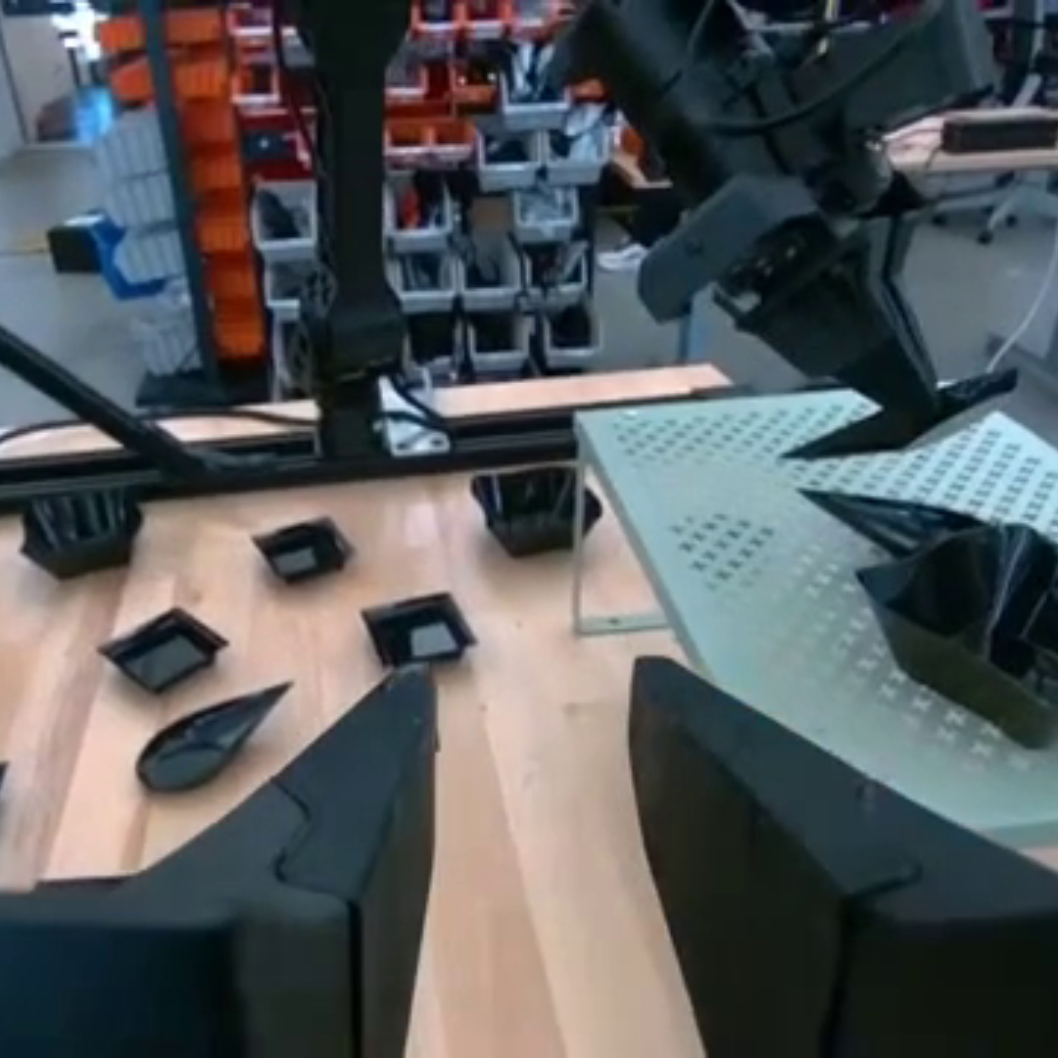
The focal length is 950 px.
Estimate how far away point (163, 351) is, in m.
2.809
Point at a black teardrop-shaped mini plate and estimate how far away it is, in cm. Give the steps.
Pixel: (189, 750)
Opposite edges: (139, 777), (268, 713)
Apparent span = √((268 - 139)² + (777 - 713)²) = 144 px
Actual span ≈ 7.7 cm
Distance from the camera = focal length × actual span / apparent span = 950 × 7.7 / 144 = 50.8 cm
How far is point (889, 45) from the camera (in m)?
0.320
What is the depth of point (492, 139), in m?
2.153
